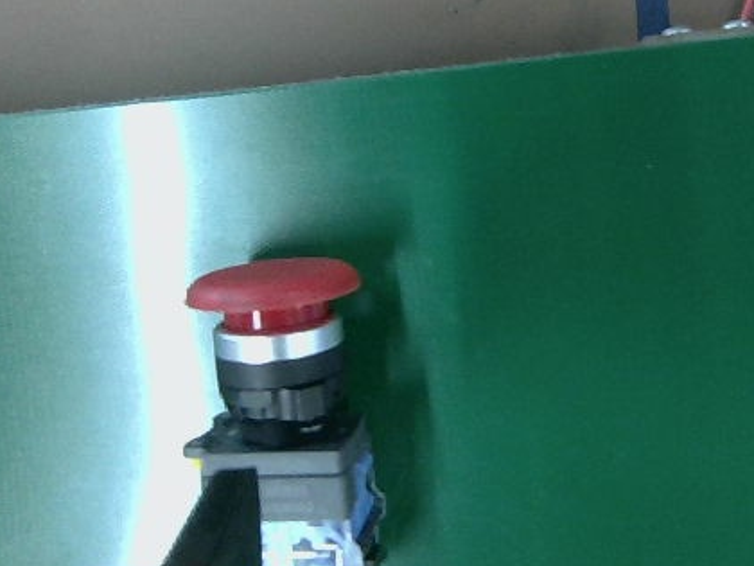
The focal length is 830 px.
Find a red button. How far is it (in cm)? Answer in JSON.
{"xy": [277, 295], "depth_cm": 18.9}
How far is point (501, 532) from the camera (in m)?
0.206
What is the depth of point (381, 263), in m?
0.209
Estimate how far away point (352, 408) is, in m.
0.211
